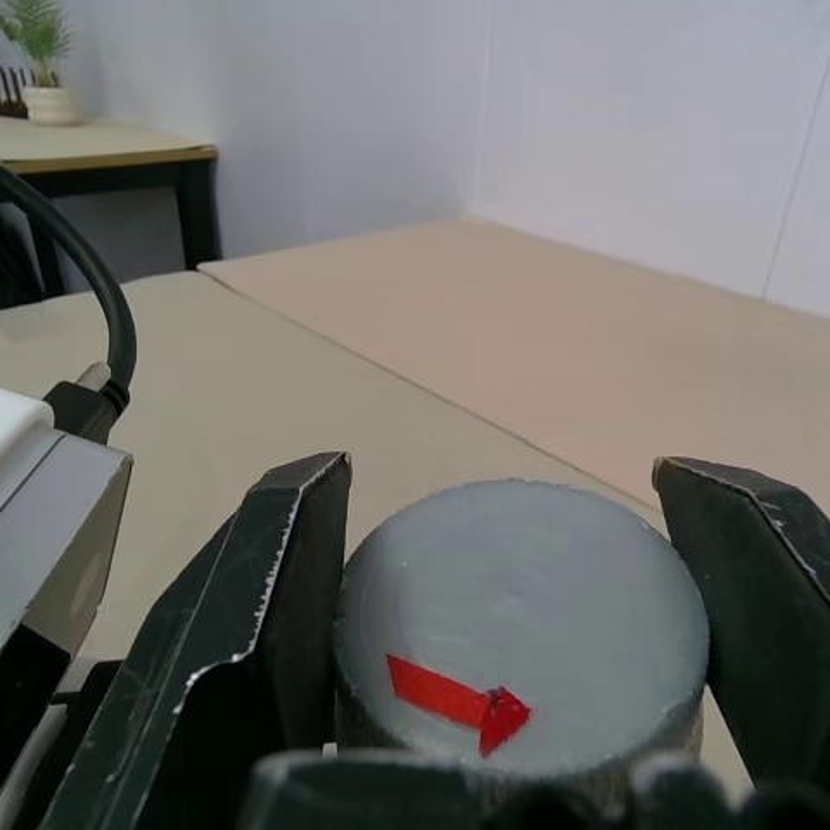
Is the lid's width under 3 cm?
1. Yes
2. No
2. No
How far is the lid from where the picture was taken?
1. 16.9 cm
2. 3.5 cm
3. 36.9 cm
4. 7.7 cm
4. 7.7 cm
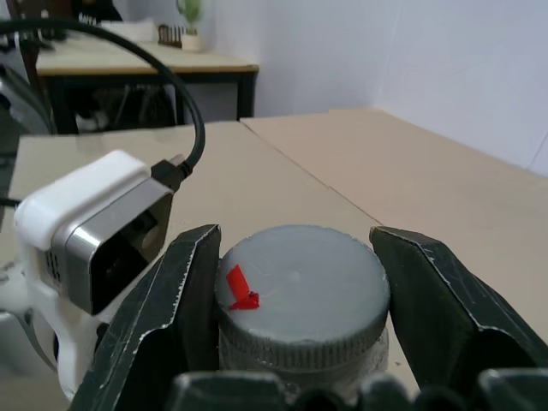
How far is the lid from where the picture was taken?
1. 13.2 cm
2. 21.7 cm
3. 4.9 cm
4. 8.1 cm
4. 8.1 cm
